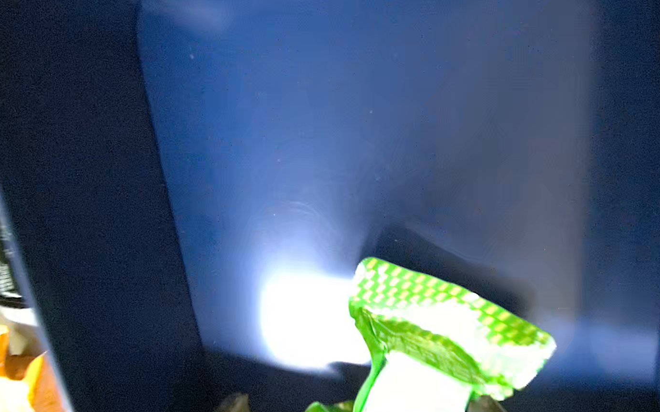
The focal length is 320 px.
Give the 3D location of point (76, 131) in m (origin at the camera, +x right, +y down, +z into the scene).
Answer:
(-0.081, -0.022, 0.111)

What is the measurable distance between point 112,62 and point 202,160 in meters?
0.043

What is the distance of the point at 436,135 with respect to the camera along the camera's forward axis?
11.6cm

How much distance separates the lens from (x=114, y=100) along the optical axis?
4.93 inches

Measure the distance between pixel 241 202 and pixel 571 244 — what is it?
128 millimetres

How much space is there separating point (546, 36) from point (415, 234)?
0.242ft

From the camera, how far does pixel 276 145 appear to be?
0.435 ft

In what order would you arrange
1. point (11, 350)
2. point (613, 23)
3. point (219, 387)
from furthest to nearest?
point (11, 350) → point (219, 387) → point (613, 23)

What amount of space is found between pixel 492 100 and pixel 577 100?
2.6 centimetres

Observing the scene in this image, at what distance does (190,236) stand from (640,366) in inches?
7.43

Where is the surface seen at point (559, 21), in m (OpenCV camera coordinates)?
(0.073, -0.054, 0.101)

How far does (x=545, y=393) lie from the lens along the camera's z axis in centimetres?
12.2

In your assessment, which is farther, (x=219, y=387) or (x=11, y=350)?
(x=11, y=350)

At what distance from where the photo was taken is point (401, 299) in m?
0.116

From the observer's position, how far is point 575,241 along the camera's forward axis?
11.0cm

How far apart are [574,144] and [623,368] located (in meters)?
0.083

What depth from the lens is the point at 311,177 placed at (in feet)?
0.431

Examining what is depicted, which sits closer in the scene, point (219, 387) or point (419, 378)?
point (419, 378)

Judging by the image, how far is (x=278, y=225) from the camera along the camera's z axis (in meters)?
0.138

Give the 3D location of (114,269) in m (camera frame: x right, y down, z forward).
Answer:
(-0.076, 0.021, 0.119)

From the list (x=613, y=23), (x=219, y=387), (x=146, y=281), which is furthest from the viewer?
(x=219, y=387)

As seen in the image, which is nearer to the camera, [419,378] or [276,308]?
[419,378]

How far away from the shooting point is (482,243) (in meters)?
0.118
